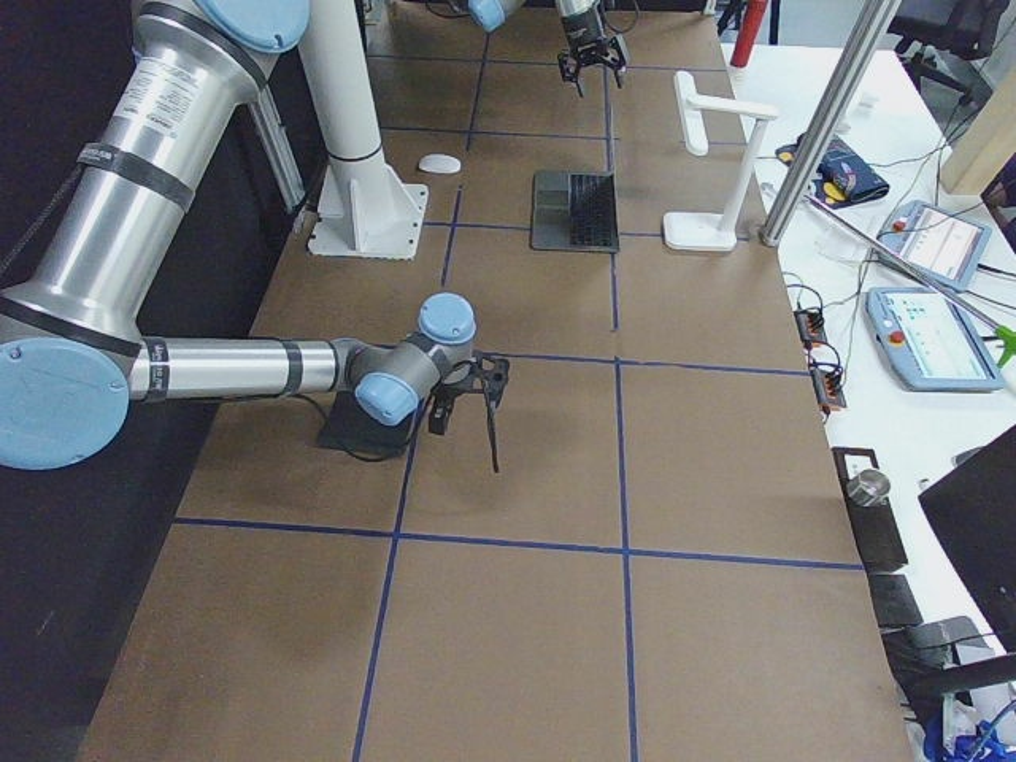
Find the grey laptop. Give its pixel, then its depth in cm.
(569, 211), 149.6 cm
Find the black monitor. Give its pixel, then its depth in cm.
(972, 508), 89.9 cm
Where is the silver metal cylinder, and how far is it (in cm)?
(870, 488), 108.2 cm
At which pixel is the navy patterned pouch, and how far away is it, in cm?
(843, 178), 171.5 cm
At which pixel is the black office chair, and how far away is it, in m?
(937, 38), 3.097 m
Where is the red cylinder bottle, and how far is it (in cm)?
(750, 26), 200.0 cm
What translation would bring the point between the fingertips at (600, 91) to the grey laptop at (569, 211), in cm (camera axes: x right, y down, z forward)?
-5.1, 21.7, 18.9
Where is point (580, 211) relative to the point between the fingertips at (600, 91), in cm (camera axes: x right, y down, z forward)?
-2.2, 21.7, 19.1
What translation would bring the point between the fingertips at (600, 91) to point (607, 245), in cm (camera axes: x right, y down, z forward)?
3.7, 31.4, 13.4
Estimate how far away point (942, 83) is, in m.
3.441
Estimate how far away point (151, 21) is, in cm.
52.4
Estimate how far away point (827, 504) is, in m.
1.057
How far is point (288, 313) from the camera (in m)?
1.310
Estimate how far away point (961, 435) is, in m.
1.258
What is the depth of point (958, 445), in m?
1.244
